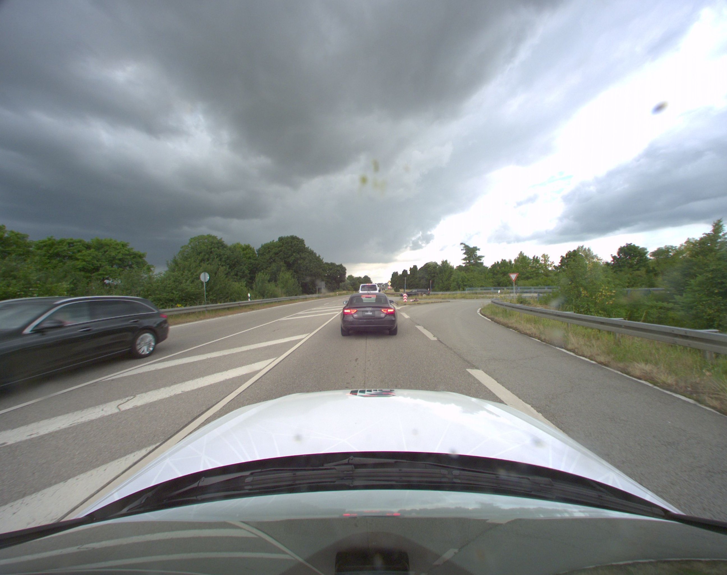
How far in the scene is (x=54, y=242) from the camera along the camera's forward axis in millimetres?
31411

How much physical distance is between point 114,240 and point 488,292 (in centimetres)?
5570

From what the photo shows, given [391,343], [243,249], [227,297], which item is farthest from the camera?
[243,249]

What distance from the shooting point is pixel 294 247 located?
166 ft

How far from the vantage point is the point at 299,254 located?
2016 inches

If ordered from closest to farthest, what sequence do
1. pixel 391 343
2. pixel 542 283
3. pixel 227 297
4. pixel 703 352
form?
pixel 703 352
pixel 391 343
pixel 227 297
pixel 542 283

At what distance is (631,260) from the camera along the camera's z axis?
47.6 meters

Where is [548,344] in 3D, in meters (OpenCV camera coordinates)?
(4.62, 1.49, 6.99)

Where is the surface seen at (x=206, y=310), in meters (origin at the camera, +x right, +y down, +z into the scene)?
(-9.61, 1.44, 16.09)

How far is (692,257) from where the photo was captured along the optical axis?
25.7 meters

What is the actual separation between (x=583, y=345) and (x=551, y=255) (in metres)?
71.7

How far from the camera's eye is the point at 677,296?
44.8 ft

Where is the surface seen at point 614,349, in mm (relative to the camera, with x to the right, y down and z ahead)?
(5100, 1293, 5639)

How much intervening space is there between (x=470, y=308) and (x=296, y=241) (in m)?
40.7

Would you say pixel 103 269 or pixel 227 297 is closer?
pixel 227 297

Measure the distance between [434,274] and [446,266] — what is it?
340 inches

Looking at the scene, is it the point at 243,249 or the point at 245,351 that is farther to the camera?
the point at 243,249

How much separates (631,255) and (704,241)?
29879 millimetres

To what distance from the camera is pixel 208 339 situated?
8.58 m

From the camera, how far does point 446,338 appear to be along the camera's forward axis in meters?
8.02

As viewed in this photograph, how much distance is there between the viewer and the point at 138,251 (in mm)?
38066

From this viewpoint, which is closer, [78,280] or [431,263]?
[78,280]

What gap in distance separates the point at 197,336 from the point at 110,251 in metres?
37.1
